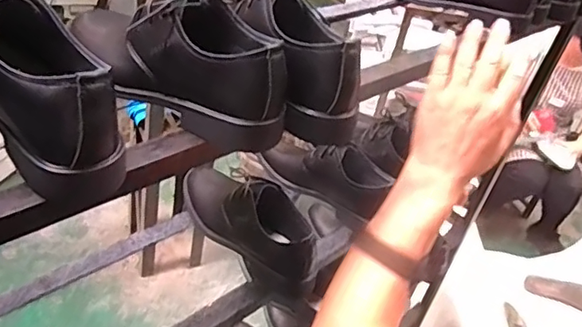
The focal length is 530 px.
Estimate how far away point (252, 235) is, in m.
0.711
